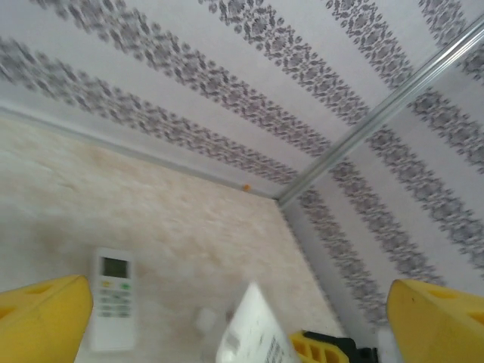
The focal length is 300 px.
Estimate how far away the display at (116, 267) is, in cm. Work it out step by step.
Actual size ≈ 3.2 cm
Edges: (102, 266), (127, 269)
Size in pixels = √((127 − 102)² + (269 − 266)²) = 25 px
Depth = focal length × actual size / size in pixels = 300 × 3.2 / 25 = 38.4 cm
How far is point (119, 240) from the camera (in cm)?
45.0
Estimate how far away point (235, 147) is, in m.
0.749
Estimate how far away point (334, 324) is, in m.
0.691
